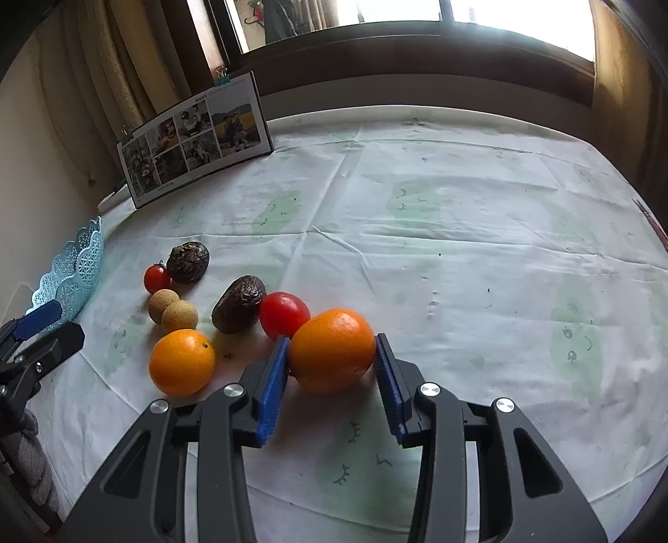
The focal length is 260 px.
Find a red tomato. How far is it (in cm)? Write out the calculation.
Pixel: (284, 312)
Opposite edges: (265, 331), (297, 297)
Size in pixels = sqrt((297 - 265)**2 + (331 - 297)**2) = 47 px
Actual size ~ 2.5 cm
Distance from the camera = focal length * actual size / size in pixels = 260 * 2.5 / 47 = 13.8 cm
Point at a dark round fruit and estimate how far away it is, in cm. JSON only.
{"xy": [188, 259], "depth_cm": 18.6}
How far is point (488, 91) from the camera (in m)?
0.44
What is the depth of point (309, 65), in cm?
52.7
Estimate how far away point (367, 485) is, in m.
0.08
